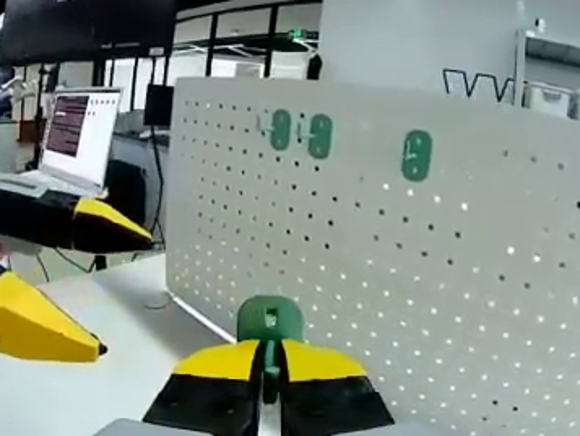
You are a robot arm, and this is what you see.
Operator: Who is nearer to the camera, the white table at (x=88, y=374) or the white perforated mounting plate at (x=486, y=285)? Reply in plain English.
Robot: That would be the white perforated mounting plate.
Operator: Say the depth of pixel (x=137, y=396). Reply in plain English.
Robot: That's 0.348 m.
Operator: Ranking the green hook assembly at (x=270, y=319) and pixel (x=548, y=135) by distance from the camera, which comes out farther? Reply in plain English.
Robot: Pixel (x=548, y=135) is more distant.
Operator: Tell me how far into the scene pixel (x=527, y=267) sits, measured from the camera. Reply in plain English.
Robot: The depth is 0.241 m.
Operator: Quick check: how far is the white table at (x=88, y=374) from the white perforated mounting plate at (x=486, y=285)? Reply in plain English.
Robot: 0.459 m or so.
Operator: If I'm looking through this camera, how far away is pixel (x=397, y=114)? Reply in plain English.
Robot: That's 0.289 m.
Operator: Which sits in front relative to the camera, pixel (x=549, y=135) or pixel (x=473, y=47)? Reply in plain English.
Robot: Pixel (x=549, y=135), by the look of it.
